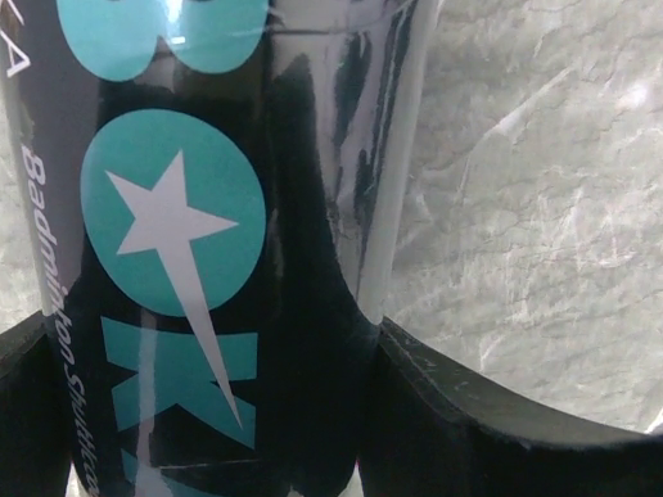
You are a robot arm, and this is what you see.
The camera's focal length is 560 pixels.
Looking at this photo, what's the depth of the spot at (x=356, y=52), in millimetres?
74 millimetres

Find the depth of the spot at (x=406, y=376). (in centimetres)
9.4 centimetres

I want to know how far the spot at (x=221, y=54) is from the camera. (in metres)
0.068 metres

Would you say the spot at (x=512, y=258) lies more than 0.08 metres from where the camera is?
Yes

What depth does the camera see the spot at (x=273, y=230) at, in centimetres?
8.0 centimetres

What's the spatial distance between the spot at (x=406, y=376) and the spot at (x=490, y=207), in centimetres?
8.0 centimetres

